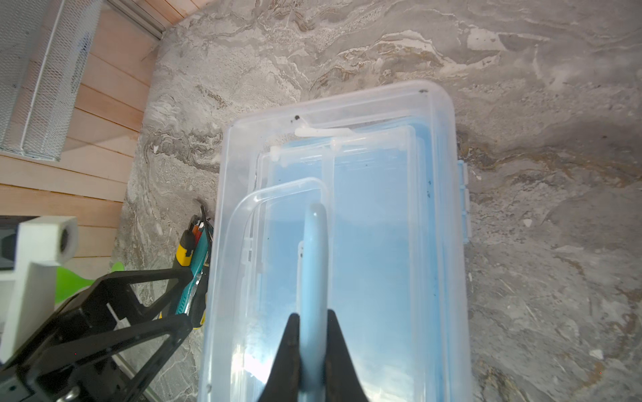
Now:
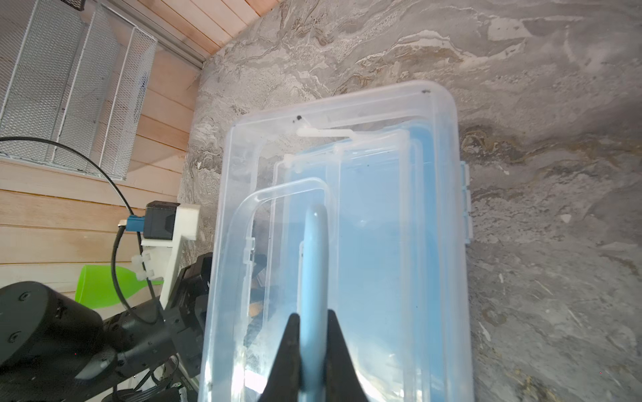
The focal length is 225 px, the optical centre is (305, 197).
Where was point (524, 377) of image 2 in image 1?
[486, 367]
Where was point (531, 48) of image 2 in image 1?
[505, 62]
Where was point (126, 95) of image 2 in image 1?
[61, 58]
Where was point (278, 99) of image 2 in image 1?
[251, 83]
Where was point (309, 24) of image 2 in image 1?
[289, 6]
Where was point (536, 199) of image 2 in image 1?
[503, 204]
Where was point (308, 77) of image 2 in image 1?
[286, 64]
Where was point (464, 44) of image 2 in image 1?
[445, 49]
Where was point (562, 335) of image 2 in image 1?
[520, 328]
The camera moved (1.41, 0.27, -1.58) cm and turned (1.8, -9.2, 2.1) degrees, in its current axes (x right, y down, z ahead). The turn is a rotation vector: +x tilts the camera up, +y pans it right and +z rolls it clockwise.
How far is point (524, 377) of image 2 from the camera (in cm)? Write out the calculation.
Same point in image 1: (486, 367)
Lens distortion: small, but non-square pixels can throw off triangulation
Depth ≈ 16.1 cm
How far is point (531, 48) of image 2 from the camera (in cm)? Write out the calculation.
Same point in image 1: (505, 62)
Lens distortion: small, but non-square pixels can throw off triangulation
Depth ≈ 19.0 cm
